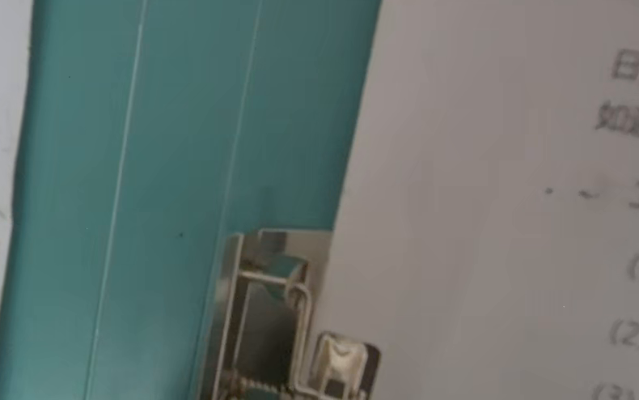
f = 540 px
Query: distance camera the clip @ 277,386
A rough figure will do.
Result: Maybe 9 cm.
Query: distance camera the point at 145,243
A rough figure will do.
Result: Maybe 10 cm.
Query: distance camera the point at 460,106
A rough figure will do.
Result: Maybe 10 cm.
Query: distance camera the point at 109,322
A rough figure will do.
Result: Maybe 10 cm.
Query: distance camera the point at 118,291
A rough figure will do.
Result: Maybe 10 cm.
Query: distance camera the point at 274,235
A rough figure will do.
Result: Maybe 10 cm.
